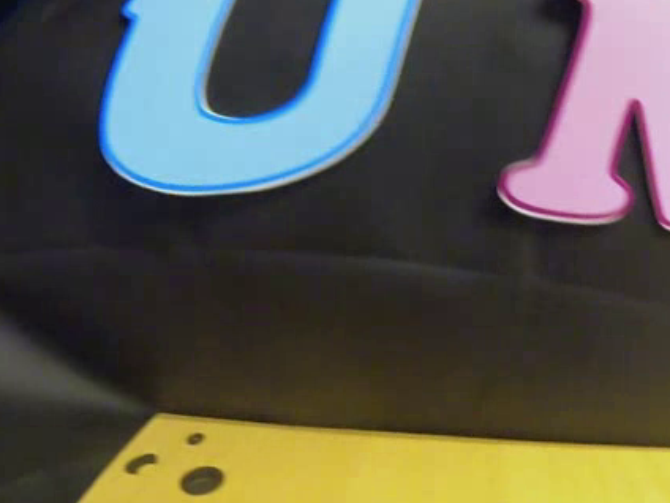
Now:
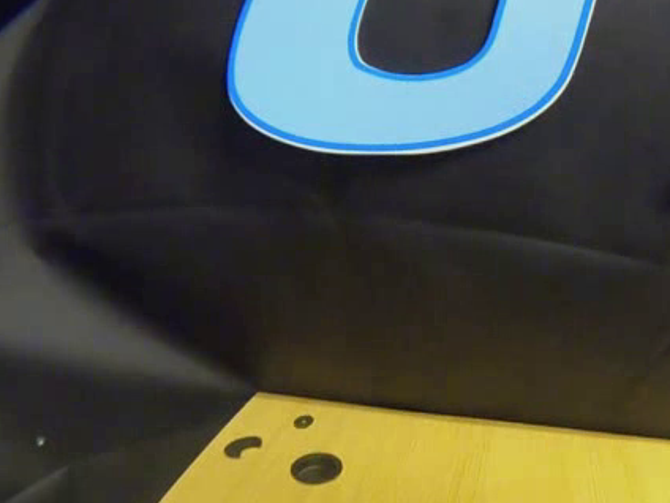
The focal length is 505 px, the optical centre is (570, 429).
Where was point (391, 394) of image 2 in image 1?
[269, 411]
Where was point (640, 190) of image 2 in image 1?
[465, 203]
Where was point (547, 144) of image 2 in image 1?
[375, 167]
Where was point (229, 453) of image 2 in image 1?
[129, 470]
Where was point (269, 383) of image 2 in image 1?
[166, 404]
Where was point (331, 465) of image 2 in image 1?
[215, 478]
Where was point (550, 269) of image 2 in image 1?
[388, 286]
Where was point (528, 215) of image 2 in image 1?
[361, 237]
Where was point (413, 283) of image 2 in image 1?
[271, 308]
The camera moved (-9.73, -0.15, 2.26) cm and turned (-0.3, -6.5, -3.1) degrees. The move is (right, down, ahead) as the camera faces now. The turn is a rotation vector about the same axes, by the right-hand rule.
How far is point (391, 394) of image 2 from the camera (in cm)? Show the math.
In image 1: (269, 411)
Lens distortion: too large to triangulate
Depth ≈ 56.3 cm
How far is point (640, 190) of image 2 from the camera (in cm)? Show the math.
In image 1: (465, 203)
Lens distortion: too large to triangulate
Depth ≈ 38.6 cm
